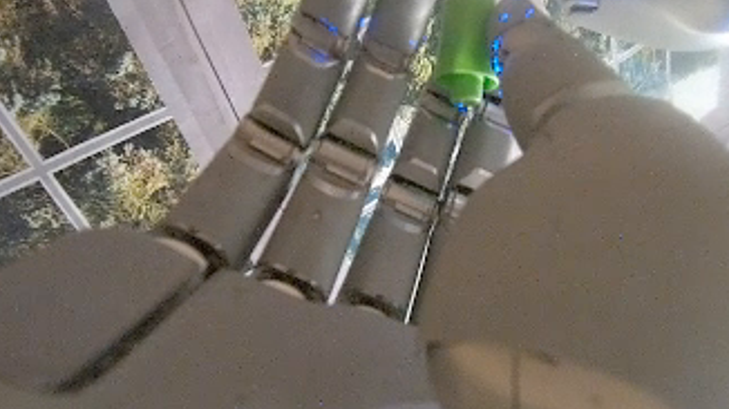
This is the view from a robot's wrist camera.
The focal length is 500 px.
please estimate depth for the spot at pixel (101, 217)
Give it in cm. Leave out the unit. 52.9
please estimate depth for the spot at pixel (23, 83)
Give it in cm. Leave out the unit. 46.7
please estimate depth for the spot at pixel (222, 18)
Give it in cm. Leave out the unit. 50.6
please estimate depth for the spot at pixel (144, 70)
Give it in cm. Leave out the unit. 49.8
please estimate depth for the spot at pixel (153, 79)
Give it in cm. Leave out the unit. 50.2
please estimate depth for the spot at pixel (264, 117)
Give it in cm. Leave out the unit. 11.0
